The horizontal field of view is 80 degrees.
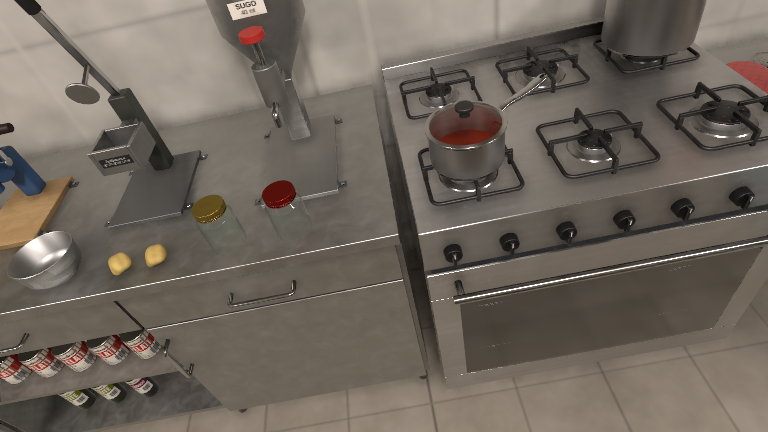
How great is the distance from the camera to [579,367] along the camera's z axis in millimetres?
1596

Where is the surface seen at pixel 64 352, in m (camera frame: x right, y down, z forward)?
(-0.962, 0.411, 1.374)

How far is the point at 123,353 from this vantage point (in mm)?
1440

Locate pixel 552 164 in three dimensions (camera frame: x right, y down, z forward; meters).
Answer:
(0.392, -0.120, 1.060)

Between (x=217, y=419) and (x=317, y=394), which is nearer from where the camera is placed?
(x=317, y=394)

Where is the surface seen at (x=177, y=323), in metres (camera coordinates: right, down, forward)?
(-0.540, 0.281, 1.192)

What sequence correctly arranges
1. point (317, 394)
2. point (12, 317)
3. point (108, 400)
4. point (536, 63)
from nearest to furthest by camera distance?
point (12, 317) → point (536, 63) → point (317, 394) → point (108, 400)

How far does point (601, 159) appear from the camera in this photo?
1.039m

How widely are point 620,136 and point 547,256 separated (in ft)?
1.116

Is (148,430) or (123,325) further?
(148,430)

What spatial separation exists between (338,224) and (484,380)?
77.2 cm

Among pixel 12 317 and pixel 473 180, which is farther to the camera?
pixel 12 317

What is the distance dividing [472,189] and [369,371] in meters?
0.751

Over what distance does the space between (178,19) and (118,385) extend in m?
1.265

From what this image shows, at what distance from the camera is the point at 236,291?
3.684 ft

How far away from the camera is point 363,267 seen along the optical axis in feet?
3.645

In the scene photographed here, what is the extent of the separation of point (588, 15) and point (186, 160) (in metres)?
1.320

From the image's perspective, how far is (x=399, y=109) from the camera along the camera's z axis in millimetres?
1341

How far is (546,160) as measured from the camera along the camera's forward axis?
3.521ft

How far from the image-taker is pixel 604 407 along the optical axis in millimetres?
1491

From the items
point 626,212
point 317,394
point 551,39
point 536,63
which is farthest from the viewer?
point 317,394

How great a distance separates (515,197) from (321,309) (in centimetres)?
57.8

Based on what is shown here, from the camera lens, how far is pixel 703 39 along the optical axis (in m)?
1.536
